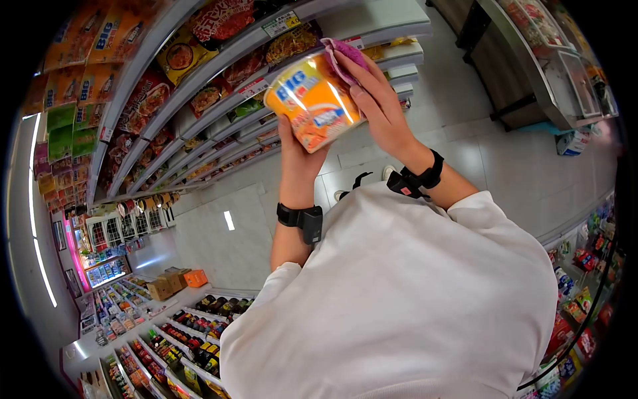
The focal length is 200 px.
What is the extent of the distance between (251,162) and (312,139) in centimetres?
124.3

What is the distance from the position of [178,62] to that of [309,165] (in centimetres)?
37.1

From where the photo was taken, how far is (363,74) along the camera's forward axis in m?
0.212

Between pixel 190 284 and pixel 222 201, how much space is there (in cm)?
111.6

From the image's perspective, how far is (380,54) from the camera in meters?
0.481

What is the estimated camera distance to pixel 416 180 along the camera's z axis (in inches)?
12.11

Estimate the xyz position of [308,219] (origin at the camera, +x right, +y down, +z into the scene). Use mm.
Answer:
(-19, 31, 339)

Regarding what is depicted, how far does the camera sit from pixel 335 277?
26.2 centimetres

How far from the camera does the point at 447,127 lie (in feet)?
3.470

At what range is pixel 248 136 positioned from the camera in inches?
35.72

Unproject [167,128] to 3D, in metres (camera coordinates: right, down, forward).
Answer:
(-0.566, -0.271, 0.565)

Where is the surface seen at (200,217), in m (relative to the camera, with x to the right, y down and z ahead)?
(-1.306, 0.172, 1.951)

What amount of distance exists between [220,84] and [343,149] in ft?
3.294

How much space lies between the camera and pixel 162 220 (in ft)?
6.085

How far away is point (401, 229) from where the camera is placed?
27.2cm

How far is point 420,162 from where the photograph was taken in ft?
0.893
